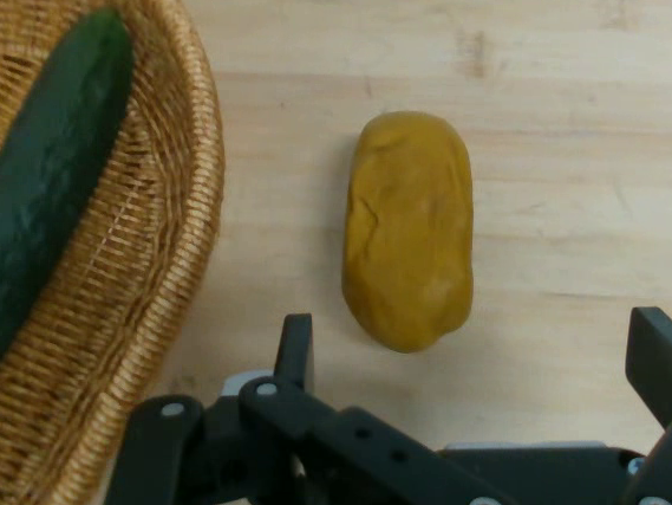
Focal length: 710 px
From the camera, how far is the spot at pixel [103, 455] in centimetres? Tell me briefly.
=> Maybe 22.3 cm.
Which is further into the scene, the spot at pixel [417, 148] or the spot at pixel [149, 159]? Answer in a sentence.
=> The spot at pixel [149, 159], it's more distant.
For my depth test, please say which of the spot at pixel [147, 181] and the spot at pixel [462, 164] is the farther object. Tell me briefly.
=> The spot at pixel [147, 181], by depth.
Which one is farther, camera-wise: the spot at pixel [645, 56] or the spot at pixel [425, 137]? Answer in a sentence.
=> That's the spot at pixel [645, 56].
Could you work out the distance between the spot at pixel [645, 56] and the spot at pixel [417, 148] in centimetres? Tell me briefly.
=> Best guess: 12.4 cm.
